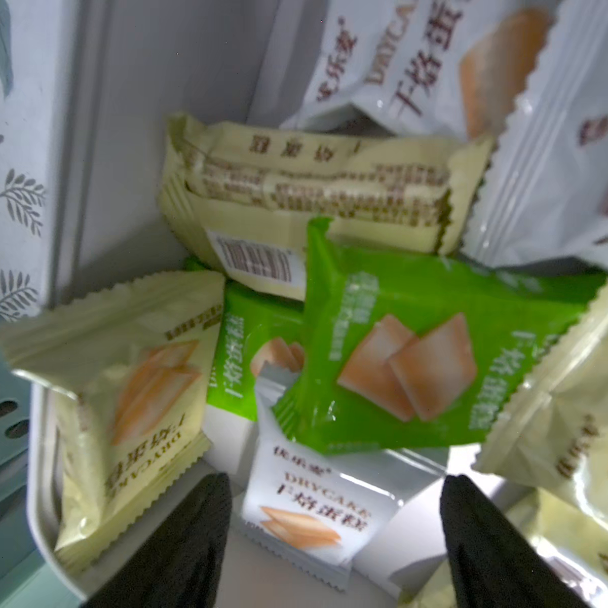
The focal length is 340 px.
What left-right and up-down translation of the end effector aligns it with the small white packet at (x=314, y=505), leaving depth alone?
left by 0.8 cm, down by 1.1 cm
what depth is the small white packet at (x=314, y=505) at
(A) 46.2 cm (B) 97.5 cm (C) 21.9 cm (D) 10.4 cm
(D)
